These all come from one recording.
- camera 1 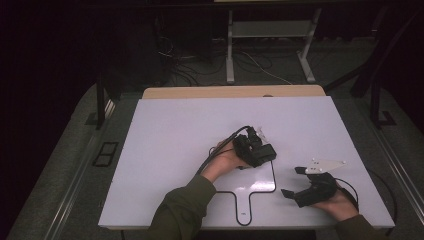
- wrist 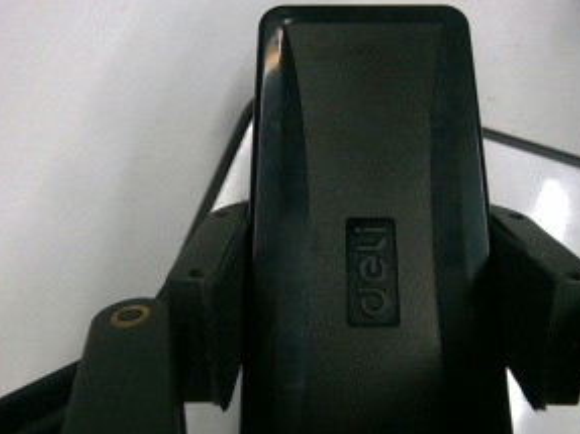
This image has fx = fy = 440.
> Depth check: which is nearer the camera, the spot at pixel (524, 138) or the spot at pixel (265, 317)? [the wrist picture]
the spot at pixel (265, 317)
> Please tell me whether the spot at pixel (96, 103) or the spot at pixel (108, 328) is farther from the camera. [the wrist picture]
the spot at pixel (96, 103)
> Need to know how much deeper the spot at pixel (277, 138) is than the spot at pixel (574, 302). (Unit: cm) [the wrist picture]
2.5 cm
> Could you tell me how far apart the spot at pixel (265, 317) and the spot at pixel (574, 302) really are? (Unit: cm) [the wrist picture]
4.8 cm
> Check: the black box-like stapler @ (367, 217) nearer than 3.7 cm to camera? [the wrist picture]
no
